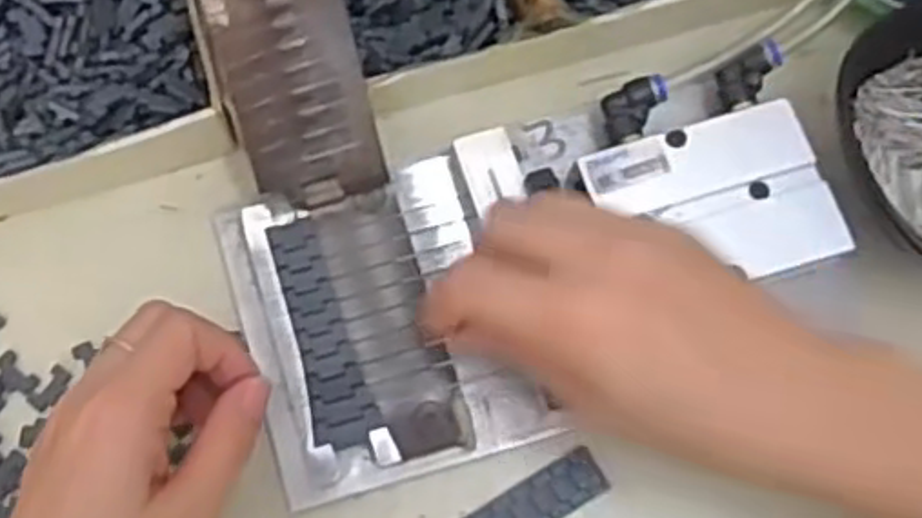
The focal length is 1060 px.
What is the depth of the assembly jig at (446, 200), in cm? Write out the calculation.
Edge pixels: (256, 364), (828, 187)
Physical span ~ 22.1 cm
Apparent span = sqrt((828 - 256)**2 + (364 - 187)**2) = 599 px
Depth = focal length * physical span / apparent span = 1060 * 22.1 / 599 = 39.1 cm
